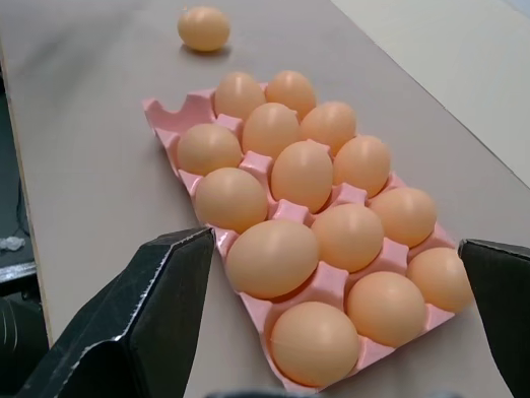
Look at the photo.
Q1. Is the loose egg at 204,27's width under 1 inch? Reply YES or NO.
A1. NO

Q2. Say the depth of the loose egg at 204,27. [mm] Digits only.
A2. 371

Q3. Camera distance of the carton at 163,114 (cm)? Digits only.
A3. 28.6

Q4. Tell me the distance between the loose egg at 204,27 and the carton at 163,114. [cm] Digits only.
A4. 13.4

